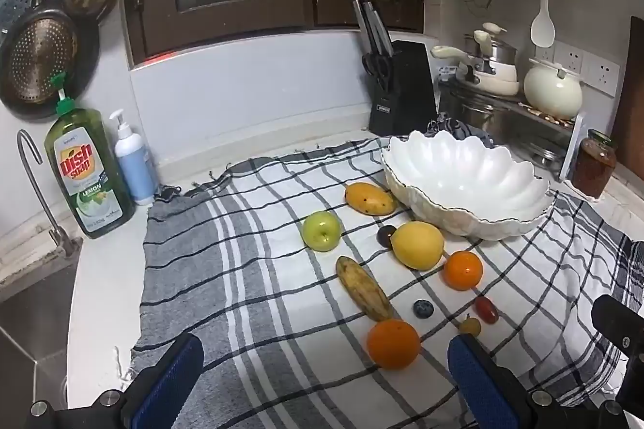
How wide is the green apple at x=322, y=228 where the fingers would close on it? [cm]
4.8
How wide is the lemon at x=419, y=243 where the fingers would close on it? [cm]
6.1
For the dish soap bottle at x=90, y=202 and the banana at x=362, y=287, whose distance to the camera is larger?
dish soap bottle
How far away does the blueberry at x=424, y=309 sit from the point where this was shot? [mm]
289
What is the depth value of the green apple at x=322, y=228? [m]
0.352
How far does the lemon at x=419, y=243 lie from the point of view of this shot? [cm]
31.7
